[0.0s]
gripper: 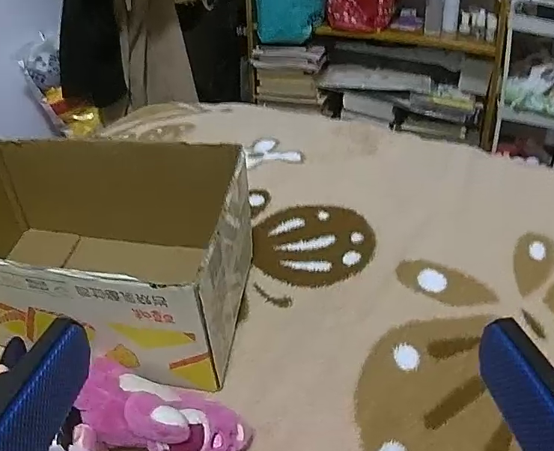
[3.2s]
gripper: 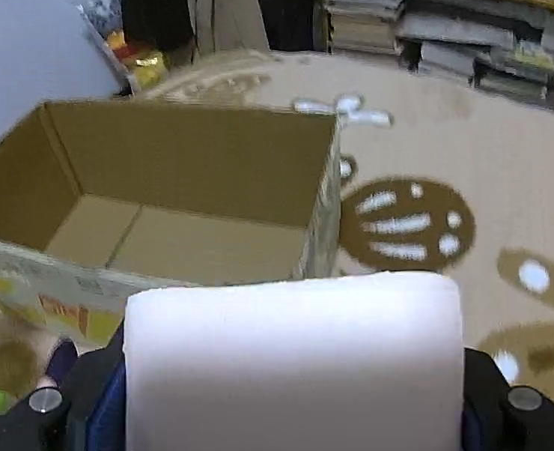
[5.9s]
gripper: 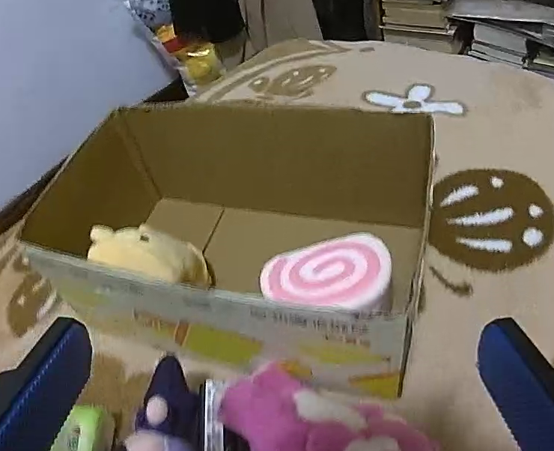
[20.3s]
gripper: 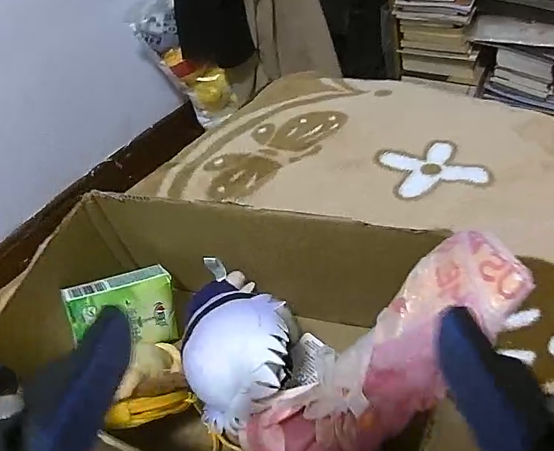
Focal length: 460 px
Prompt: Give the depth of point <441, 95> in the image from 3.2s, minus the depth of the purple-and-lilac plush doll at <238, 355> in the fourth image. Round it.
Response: 29 centimeters

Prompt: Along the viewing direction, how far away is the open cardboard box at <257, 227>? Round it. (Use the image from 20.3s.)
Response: 27 centimeters

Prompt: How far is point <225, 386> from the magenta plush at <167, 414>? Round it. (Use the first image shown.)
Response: 9 centimeters

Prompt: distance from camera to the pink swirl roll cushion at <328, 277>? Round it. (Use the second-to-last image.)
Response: 26 centimeters

